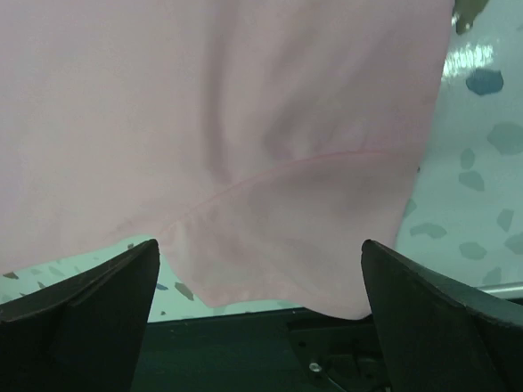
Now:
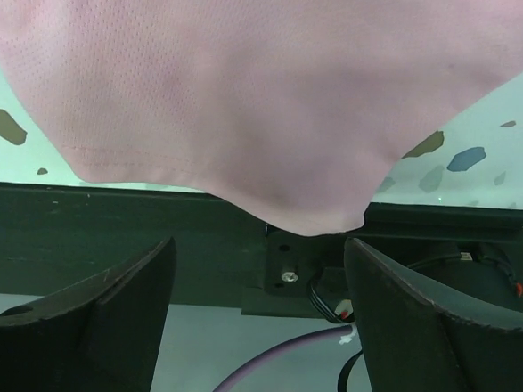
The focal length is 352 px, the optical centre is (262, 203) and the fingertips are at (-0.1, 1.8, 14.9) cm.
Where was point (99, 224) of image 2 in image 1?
[197, 342]
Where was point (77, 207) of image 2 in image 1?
[182, 332]
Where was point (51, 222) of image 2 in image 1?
[172, 344]
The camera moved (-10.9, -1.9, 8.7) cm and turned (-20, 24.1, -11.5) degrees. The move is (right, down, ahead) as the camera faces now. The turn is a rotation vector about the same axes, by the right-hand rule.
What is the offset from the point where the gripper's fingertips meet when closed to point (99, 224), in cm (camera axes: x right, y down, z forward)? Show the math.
Same point in image 1: (197, 342)
Lens distortion: small
Without the rotation = (197, 342) rotated by (20, -24.1, 11.5) degrees = (12, 192)
Disparity in x = 12 - 99 = -87 px
Pixels from centre = 12 - 262 = -250 px
Depth = (focal length * move right - pixels from centre * move ahead) / disparity = (352 * (-10.9) - (-250) * 8.7) / (-87) = (-3836.8 - (-2175)) / (-87) = -1661.8 / (-87) = 19.1 cm
Right of the camera: about -9.0 cm
Down from the camera: about 1.1 cm
From the fingertips = (right, down, depth) - fingertips = (-9.0, 1.1, 19.1) - (-0.1, 1.8, 14.9) = (-8.9, -0.7, 4.2) cm
Between the fingers? no
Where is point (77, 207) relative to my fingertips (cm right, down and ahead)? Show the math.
Same point in image 1: (182, 332)
Lens distortion: small
Without the rotation = (182, 332) rotated by (20, -24.1, 11.5) degrees = (-8, 179)
Disparity in x = -8 - 77 = -85 px
Pixels from centre = -8 - 262 = -270 px
Depth = (focal length * move right - pixels from centre * move ahead) / disparity = (352 * (-10.9) - (-270) * 8.7) / (-85) = (-3836.8 - (-2349)) / (-85) = -1487.8 / (-85) = 17.5 cm
Right of the camera = (x - centre x) * depth / focal length = (77 - 262) * 17.5 / 352 = -9.2 cm
Down from the camera = (y - centre y) * depth / focal length = (207 - 203) * 17.5 / 352 = 0.2 cm
From the fingertips = (right, down, depth) - fingertips = (-9.2, 0.2, 17.5) - (-0.1, 1.8, 14.9) = (-9.1, -1.6, 2.6) cm
Between the fingers? no
